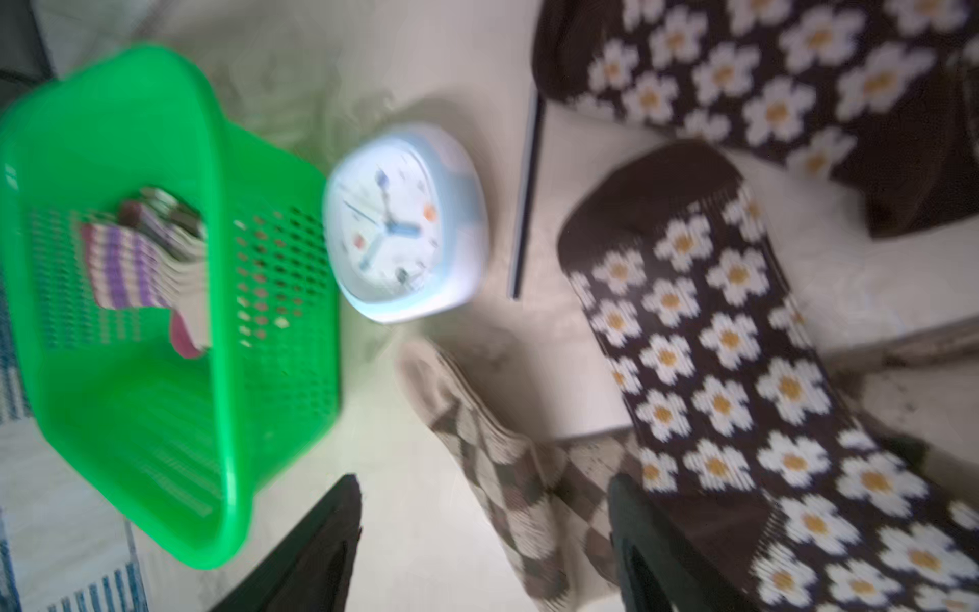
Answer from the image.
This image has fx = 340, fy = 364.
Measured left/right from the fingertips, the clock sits 0.04 m left.
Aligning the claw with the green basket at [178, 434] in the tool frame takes 0.27 m left and 0.14 m down.
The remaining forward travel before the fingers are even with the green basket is 0.15 m.
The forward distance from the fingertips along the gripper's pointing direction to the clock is 0.12 m.
